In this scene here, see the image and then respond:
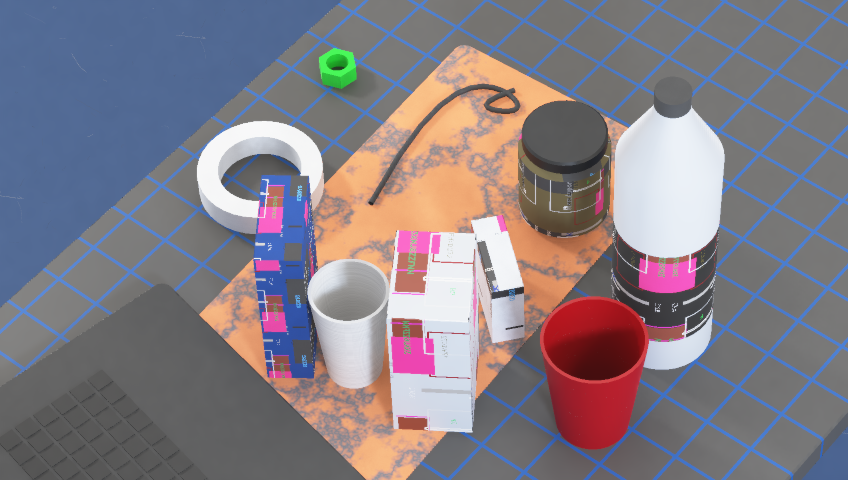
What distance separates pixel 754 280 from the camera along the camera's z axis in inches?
100.75

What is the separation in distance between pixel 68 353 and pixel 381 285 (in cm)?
28.7

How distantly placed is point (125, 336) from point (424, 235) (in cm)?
30.2

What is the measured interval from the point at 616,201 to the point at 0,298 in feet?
4.572

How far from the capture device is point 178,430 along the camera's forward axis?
8.080 ft

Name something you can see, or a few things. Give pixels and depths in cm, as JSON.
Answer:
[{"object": "bottle", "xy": [668, 224], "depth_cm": 234.7}, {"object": "box", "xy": [499, 280], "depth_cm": 247.3}]

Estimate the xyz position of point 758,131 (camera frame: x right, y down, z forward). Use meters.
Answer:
(0.306, -0.099, 2.667)

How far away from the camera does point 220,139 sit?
264.7 cm

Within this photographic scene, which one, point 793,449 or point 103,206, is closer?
point 793,449

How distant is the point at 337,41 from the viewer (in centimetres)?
275.3

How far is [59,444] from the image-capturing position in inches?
96.75

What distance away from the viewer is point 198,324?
8.309ft

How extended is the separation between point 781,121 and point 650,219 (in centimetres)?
36.9

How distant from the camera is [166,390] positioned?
8.167ft

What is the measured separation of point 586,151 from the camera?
2.521 metres

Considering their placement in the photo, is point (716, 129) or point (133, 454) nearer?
point (133, 454)

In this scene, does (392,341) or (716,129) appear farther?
(716,129)

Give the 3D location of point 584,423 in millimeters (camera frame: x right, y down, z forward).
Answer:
(133, 152, 2415)
